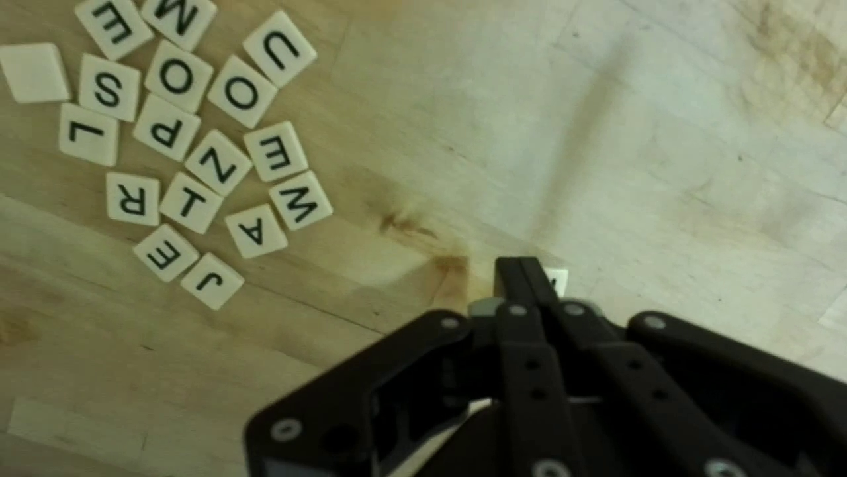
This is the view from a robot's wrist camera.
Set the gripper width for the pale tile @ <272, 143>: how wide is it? About 1.9 cm.
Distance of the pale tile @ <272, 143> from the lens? About 18.0 cm.
